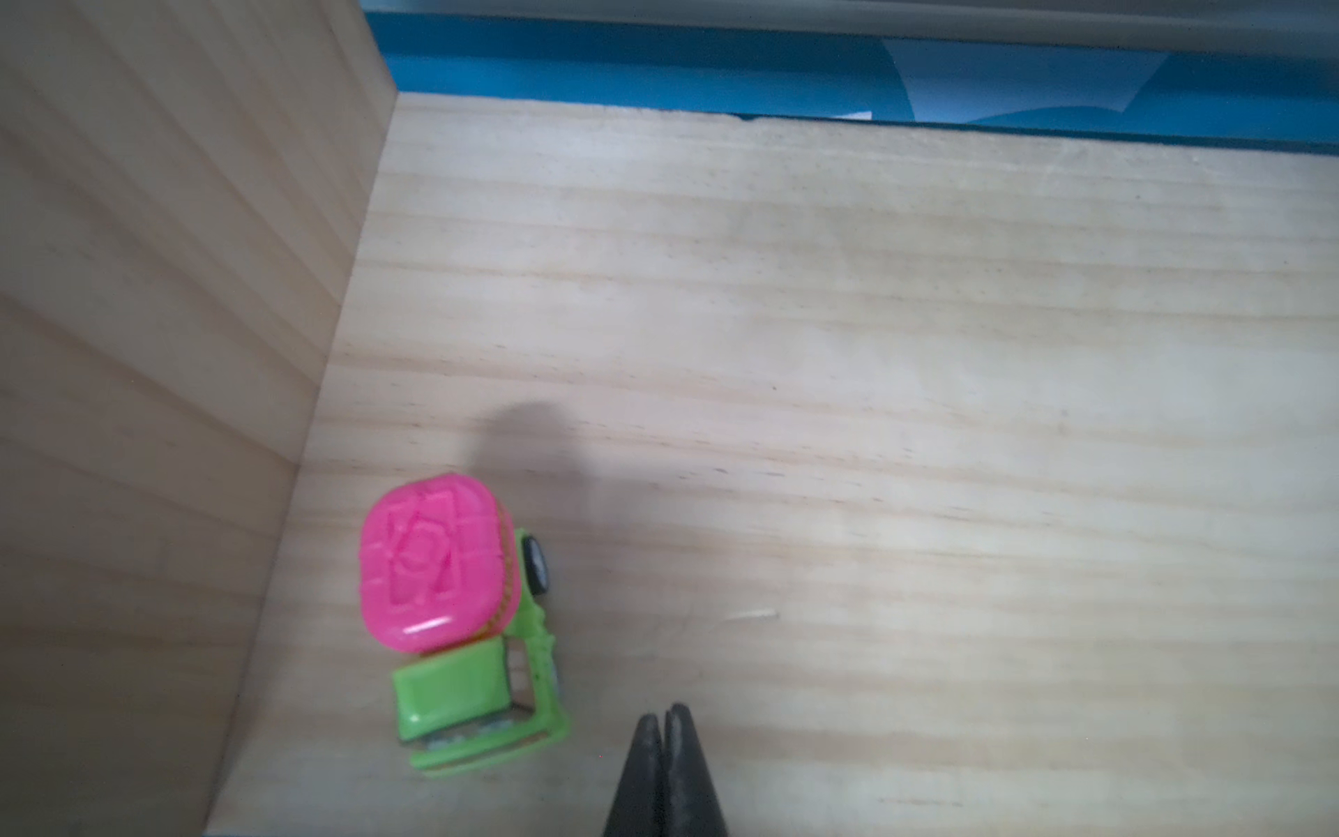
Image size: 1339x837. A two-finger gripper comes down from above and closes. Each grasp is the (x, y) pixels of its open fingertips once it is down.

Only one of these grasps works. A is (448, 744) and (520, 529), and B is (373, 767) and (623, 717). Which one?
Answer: B

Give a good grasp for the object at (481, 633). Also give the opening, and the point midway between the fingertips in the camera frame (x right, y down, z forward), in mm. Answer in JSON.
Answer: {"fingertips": [[368, 660], [595, 590]], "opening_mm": 49, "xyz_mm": [-38, 34, 103]}

